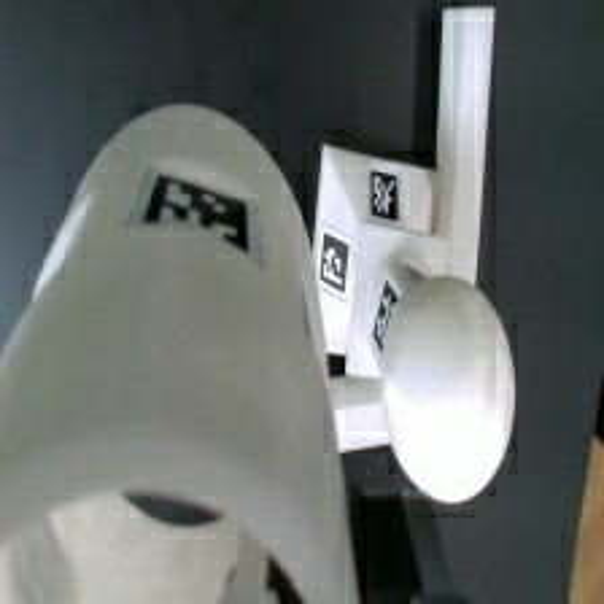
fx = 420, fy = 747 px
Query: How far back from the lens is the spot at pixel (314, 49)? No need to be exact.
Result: 29 centimeters
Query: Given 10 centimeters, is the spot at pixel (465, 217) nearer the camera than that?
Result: nope
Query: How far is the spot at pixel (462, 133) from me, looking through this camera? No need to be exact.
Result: 28 centimeters
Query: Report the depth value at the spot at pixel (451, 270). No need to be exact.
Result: 30 centimeters
